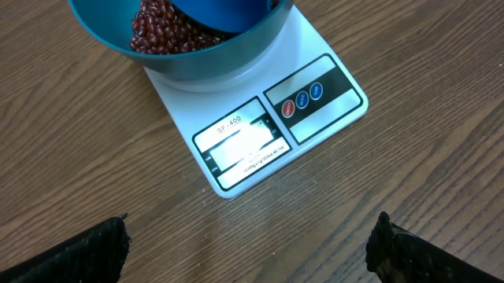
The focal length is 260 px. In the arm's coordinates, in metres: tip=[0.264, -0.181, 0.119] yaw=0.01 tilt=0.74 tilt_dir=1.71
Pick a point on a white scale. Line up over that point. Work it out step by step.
White scale: pixel (254, 115)
Where the gripper would land: (268, 223)
Offset right in the image: about -0.010 m
Offset up in the image: about 0.088 m
Image right, in the arm's axes = (cos(yaw), sin(yaw)) = (cos(0.01), sin(0.01)) = (1.000, 0.010)
Image up, in the arm's axes = (-sin(yaw), cos(yaw)) = (-0.010, 1.000)
Move = offset right * image right + offset up * image up = -0.010 * (1.000, 0.010) + 0.088 * (-0.010, 1.000) = (-0.011, 0.088) m
Target = tip + move = (0.264, -0.181) + (-0.011, 0.088) = (0.253, -0.093) m
Distance to move = sqrt((-0.011)^2 + 0.088^2) = 0.089 m
Lined up before moving (within 0.02 m)? 0.089 >= 0.02, so no
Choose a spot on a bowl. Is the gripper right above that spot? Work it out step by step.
Bowl: pixel (104, 16)
Where the gripper would land: (268, 223)
Offset right in the image: about -0.118 m
Offset up in the image: about 0.148 m
Image right, in the arm's axes = (cos(yaw), sin(yaw)) = (cos(0.01), sin(0.01)) = (1.000, 0.010)
Image up, in the arm's axes = (-sin(yaw), cos(yaw)) = (-0.010, 1.000)
Move = offset right * image right + offset up * image up = -0.118 * (1.000, 0.010) + 0.148 * (-0.010, 1.000) = (-0.119, 0.147) m
Target = tip + move = (0.264, -0.181) + (-0.119, 0.147) = (0.145, -0.034) m
Distance to move = sqrt((-0.119)^2 + 0.147^2) = 0.189 m
Lined up (within 0.02 m)? 0.189 >= 0.02, so no
